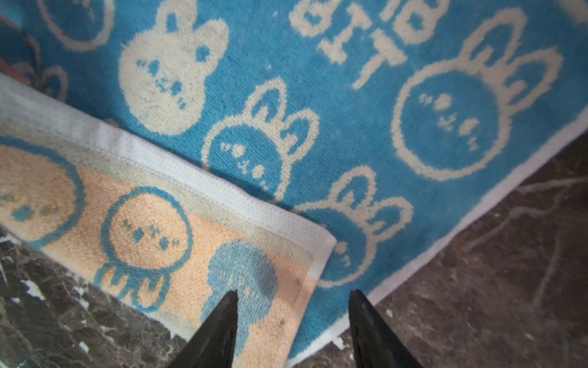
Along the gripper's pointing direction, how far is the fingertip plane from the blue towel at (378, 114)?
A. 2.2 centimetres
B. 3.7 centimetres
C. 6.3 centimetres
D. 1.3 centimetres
B. 3.7 centimetres
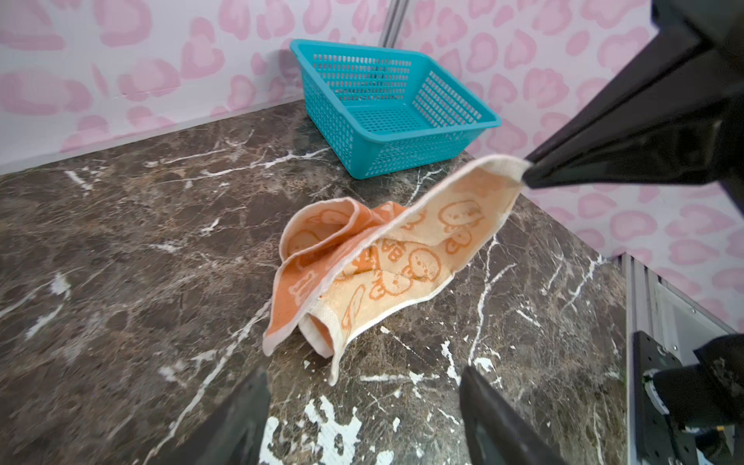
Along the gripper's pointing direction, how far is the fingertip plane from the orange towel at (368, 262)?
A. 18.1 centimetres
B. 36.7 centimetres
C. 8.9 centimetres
A. 18.1 centimetres
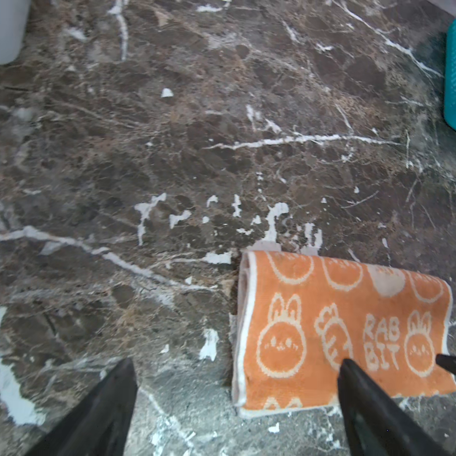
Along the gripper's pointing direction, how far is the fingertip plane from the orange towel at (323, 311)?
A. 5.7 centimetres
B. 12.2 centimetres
B. 12.2 centimetres
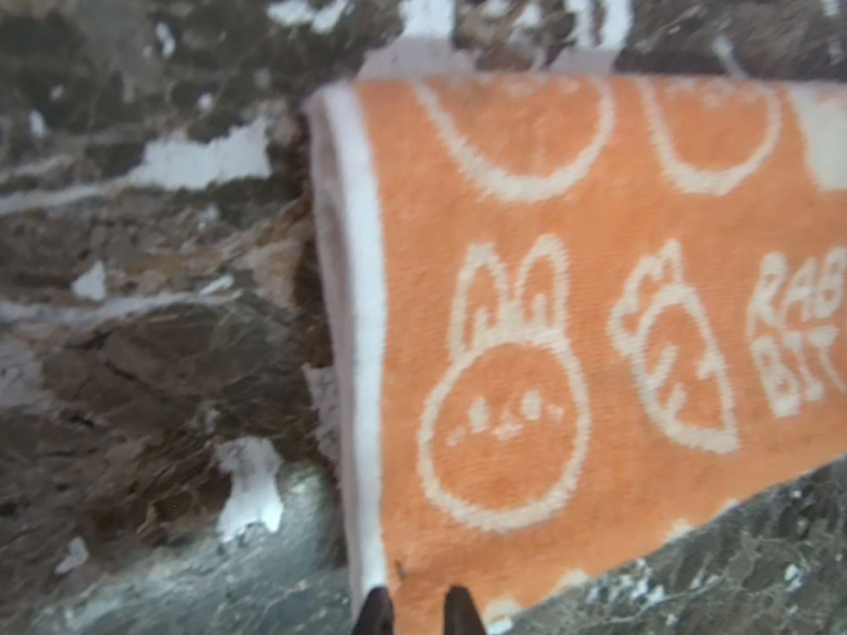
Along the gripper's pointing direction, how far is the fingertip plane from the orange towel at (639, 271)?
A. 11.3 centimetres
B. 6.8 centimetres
B. 6.8 centimetres
